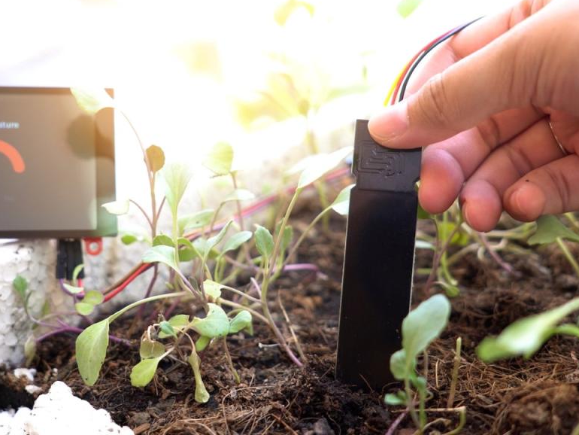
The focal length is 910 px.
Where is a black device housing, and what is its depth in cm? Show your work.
Position in the image: (377, 260)
Edges: (365, 122), (365, 384)
Size in pixels = 384 - 122 = 262 px
True size: about 8.5 cm
Depth = focal length * true size / size in pixels = 910 * 8.5 / 262 = 29.5 cm
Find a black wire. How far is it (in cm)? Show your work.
Position in the image: (427, 52)
Edges: (398, 101), (479, 16)
Size in pixels = sqrt((479 - 398)^2 + (101 - 16)^2) = 117 px
True size: about 4.1 cm
Depth = focal length * true size / size in pixels = 910 * 4.1 / 117 = 31.9 cm
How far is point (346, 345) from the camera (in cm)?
29.5
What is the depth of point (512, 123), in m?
0.353
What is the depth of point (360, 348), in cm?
29.4
